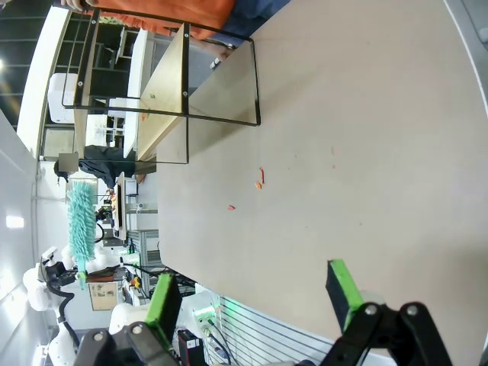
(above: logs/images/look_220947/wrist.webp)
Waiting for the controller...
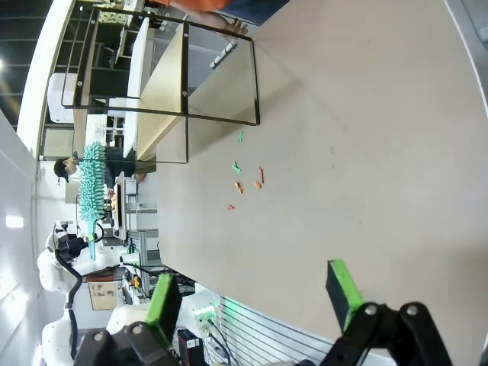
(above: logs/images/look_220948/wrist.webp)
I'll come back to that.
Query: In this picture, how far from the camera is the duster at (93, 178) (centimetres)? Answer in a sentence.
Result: The range from the camera to the duster at (93, 178) is 83.7 centimeters.
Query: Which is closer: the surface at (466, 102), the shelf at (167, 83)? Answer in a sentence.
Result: Comparing the surface at (466, 102) and the shelf at (167, 83), the smaller distance from the camera belongs to the surface at (466, 102).
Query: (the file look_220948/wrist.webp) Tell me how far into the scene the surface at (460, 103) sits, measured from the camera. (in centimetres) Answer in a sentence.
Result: The distance between the lens and the surface at (460, 103) is 21.5 centimeters.
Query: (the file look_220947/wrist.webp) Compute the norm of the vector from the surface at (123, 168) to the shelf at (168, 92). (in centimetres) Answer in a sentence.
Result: The distance from the surface at (123, 168) to the shelf at (168, 92) is 232.0 centimeters.
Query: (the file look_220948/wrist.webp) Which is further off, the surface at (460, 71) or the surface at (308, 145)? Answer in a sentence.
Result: Of the surface at (460, 71) and the surface at (308, 145), the one farther from the camera is the surface at (308, 145).
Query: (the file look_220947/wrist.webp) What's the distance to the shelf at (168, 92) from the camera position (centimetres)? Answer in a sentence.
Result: In camera coordinates, the shelf at (168, 92) has a depth of 50.4 centimeters.
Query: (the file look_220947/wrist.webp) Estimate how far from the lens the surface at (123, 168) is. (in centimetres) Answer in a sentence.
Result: Relative to the camera, the surface at (123, 168) sits at a depth of 256.4 centimeters.
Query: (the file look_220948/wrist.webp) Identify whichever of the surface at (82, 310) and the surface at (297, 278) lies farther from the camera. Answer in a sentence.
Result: Of the surface at (82, 310) and the surface at (297, 278), the one sitting further away is the surface at (82, 310).
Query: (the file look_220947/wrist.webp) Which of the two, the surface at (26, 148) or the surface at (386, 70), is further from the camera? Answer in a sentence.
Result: From the camera's viewpoint, the farther of the surface at (26, 148) and the surface at (386, 70) is the surface at (26, 148).
